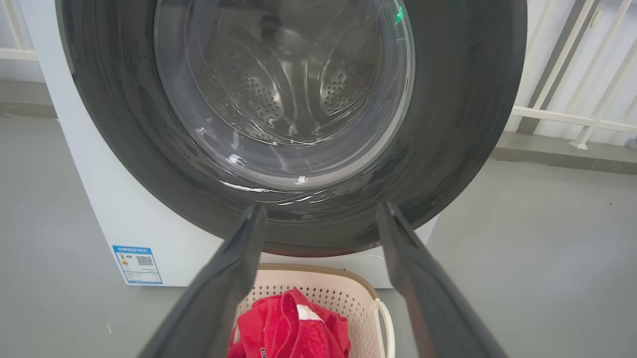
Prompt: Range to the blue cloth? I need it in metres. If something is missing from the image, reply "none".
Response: none

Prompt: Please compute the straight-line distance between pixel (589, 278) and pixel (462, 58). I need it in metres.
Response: The distance is about 0.979 meters.

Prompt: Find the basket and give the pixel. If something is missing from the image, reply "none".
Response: (359, 300)

